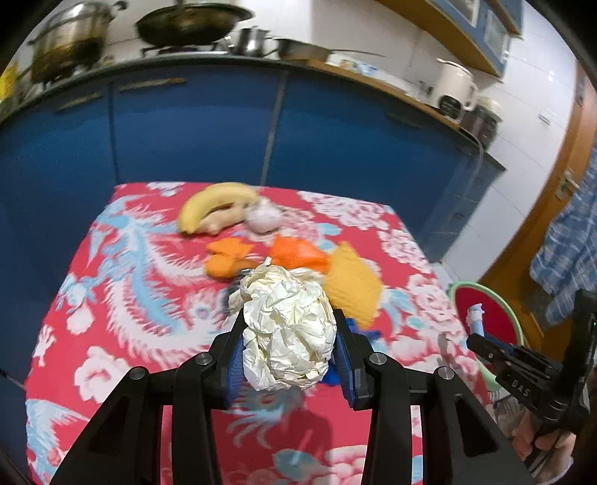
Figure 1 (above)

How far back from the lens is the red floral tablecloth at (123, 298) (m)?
0.199m.
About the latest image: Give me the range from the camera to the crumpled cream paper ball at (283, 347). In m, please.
0.094m.
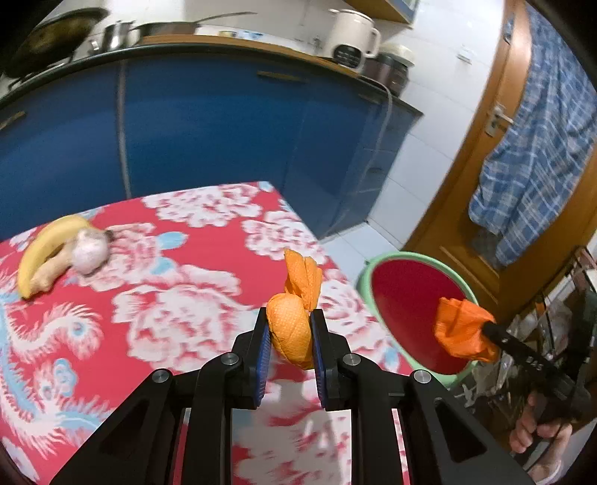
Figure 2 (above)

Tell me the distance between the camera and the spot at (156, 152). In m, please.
0.389m.
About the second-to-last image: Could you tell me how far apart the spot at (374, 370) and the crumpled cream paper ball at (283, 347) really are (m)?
0.040m.
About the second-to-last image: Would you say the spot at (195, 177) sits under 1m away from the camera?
Yep.
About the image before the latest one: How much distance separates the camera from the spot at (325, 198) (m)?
0.441m.
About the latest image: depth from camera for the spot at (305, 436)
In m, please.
0.140m.
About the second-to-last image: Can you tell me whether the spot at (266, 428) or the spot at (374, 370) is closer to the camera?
The spot at (374, 370).
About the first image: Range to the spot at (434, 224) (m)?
0.970m.
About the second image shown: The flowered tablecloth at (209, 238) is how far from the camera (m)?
0.269m.
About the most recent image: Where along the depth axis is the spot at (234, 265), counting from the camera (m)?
0.250m.
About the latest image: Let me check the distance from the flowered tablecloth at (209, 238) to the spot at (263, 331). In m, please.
0.202m.
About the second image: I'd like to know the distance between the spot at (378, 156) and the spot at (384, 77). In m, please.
0.417m.
